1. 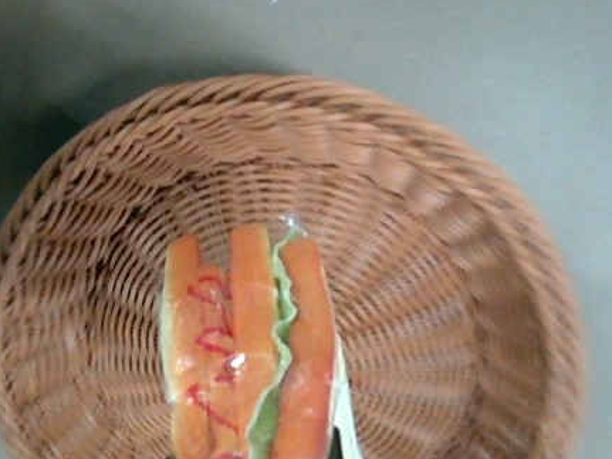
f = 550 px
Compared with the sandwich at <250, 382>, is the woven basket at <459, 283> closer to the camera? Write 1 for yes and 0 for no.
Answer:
0
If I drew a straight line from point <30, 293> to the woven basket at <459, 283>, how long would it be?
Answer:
8.6 in.
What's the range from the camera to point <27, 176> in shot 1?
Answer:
12.0 in.
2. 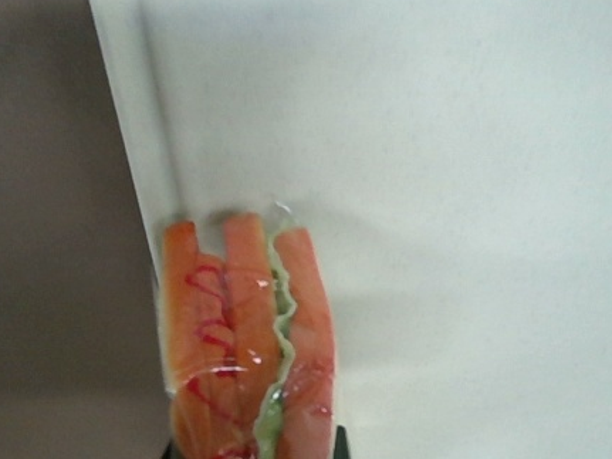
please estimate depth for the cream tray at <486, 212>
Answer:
7.6 in.
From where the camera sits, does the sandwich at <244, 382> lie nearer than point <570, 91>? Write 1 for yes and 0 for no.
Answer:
1
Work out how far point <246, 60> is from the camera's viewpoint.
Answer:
6.8 in.
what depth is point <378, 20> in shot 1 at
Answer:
10.7 in.
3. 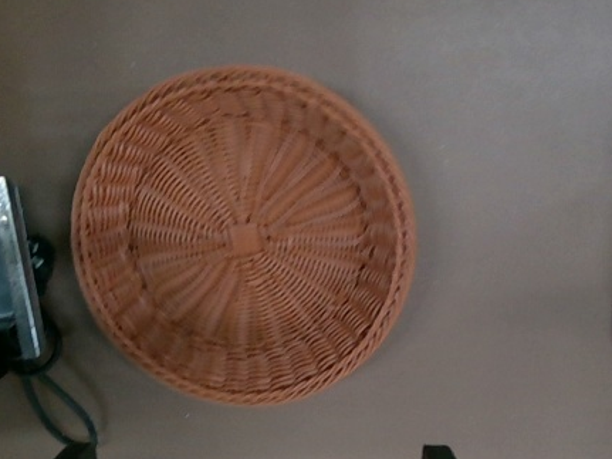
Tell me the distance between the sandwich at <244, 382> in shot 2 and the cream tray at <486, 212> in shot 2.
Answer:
4.3 in.
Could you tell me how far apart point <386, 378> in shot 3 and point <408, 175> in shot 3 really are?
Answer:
8.0 in.
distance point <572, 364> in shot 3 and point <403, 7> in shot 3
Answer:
14.8 in.
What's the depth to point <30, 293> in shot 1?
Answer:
10.8 in.
